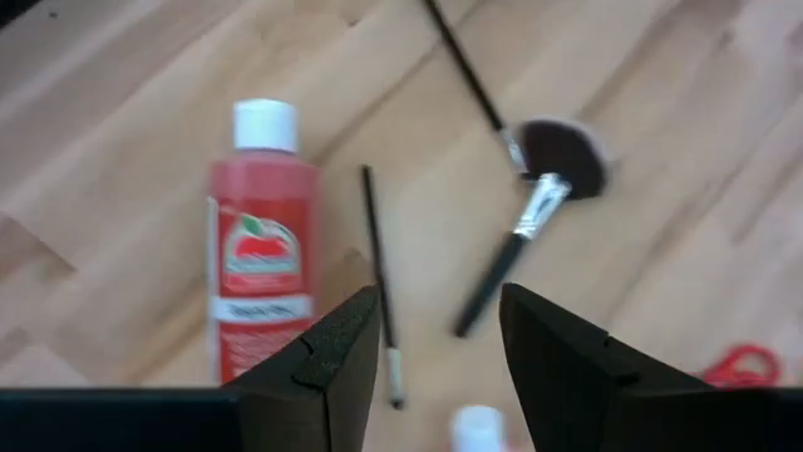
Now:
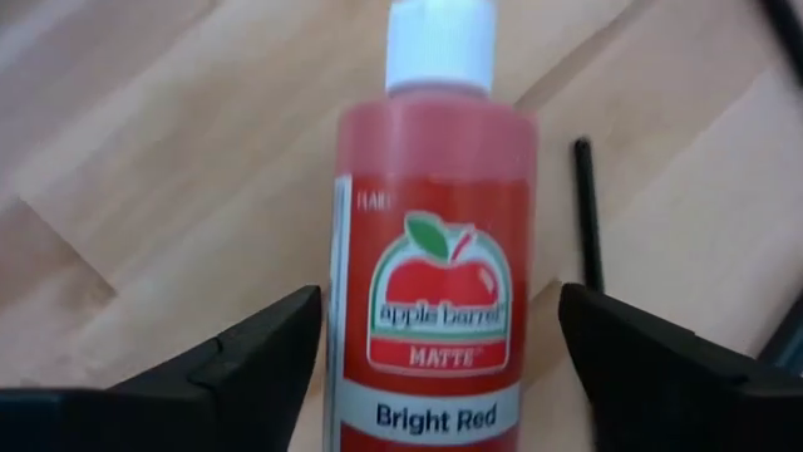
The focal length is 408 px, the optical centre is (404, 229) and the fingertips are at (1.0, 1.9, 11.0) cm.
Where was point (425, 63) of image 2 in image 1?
[255, 139]
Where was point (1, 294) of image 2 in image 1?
out of view
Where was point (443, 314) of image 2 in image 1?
[260, 262]
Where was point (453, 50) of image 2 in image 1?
[270, 132]
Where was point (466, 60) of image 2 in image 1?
[277, 137]
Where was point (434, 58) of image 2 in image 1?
[259, 136]
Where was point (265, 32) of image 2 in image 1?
[170, 105]
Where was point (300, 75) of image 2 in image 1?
[191, 133]
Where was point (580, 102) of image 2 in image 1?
[364, 144]
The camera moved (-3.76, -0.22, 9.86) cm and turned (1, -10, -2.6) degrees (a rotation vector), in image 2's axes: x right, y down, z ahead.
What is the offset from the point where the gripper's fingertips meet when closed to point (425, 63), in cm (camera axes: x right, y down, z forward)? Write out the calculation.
Match in image 1: (255, 139)
Lens distortion: small
With the camera's turn undone = (255, 139) rotated by (-1, 10, 2.6) degrees = (336, 146)
Disparity in x = 336 - 425 = -89 px
Pixels from centre = 336 - 404 = -68 px
Depth = (focal length × move right - pixels from centre × move ahead) / disparity = (408 × (-3.76) - (-68) × 9.86) / (-89) = (-1534.08 - (-670.48)) / (-89) = -863.6 / (-89) = 9.7 cm
Right of the camera = (x - centre x) × depth / focal length = (425 - 404) × 9.7 / 408 = 0.5 cm
Down from the camera = (y - centre y) × depth / focal length = (63 - 229) × 9.7 / 408 = -3.9 cm
From the fingertips = (right, down, depth) - fingertips = (0.5, -3.9, 9.7) - (1.0, 1.9, 11.0) = (-0.5, -5.8, -1.3) cm
Between the fingers? no
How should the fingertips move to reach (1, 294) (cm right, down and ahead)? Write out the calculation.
Match in image 1: out of view, so can't triangulate
Estimated depth ≈ 11.4 cm
Right of the camera = (x - centre x) × depth / focal length = (1 - 404) × 11.4 / 408 = -11.3 cm
Down from the camera = (y - centre y) × depth / focal length = (294 - 229) × 11.4 / 408 = 1.8 cm
From the fingertips = (right, down, depth) - fingertips = (-11.3, 1.8, 11.4) - (1.0, 1.9, 11.0) = (-12.3, -0.1, 0.4) cm
Between the fingers? no
